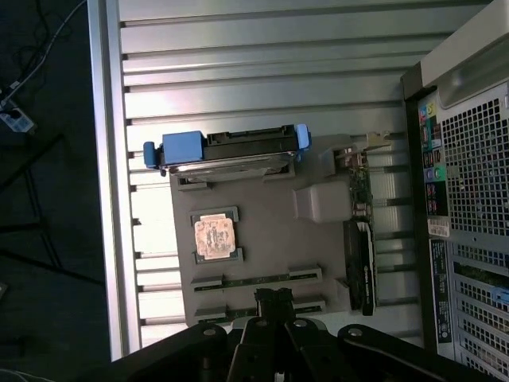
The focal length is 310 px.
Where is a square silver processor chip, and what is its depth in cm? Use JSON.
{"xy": [215, 234], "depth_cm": 34.9}
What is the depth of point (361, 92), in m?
0.376
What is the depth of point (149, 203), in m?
0.371
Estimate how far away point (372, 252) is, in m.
0.292
